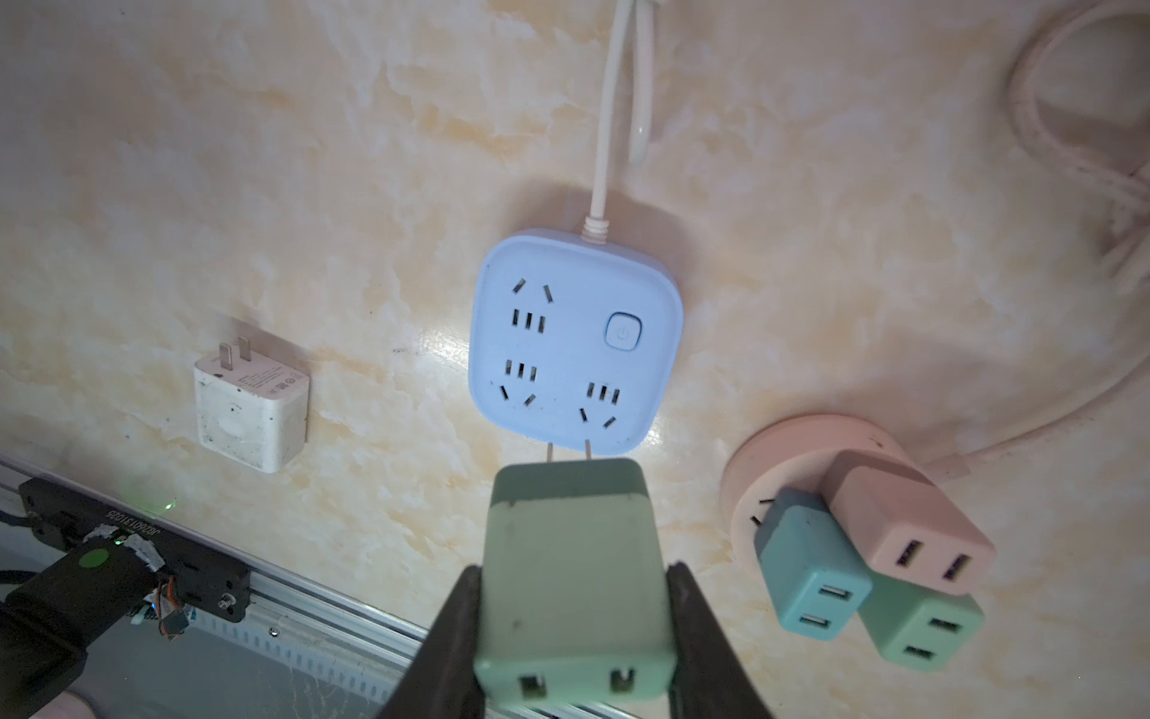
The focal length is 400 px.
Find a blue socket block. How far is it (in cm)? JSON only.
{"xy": [816, 573], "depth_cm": 16.5}
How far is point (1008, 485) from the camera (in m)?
0.216
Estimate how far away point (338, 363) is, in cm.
25.3
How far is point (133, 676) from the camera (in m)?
0.454
